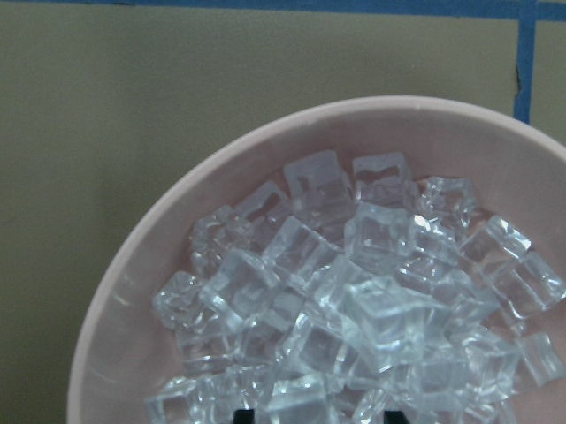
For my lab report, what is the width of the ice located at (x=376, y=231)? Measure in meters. Just about 0.026 meters.
